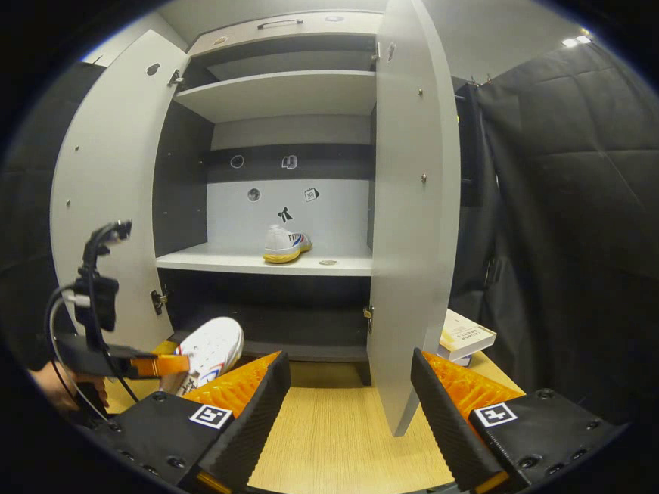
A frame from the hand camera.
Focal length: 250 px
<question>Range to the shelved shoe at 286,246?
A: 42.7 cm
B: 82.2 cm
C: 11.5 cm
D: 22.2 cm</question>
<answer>A: 42.7 cm</answer>
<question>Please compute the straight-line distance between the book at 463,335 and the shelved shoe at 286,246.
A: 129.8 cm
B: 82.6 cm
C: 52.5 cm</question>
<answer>C: 52.5 cm</answer>
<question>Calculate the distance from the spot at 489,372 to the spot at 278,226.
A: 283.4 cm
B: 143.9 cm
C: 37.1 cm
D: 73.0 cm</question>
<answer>D: 73.0 cm</answer>
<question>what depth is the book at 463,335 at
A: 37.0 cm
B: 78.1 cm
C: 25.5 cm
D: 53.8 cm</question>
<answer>D: 53.8 cm</answer>
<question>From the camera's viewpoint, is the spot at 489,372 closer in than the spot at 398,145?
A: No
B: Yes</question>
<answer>A: No</answer>
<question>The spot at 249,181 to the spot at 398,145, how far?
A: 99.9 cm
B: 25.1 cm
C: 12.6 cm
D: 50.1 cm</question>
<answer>D: 50.1 cm</answer>
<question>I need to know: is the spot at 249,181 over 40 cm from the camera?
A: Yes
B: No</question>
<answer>A: Yes</answer>
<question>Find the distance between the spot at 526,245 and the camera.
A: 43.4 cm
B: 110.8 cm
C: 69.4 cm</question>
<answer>C: 69.4 cm</answer>
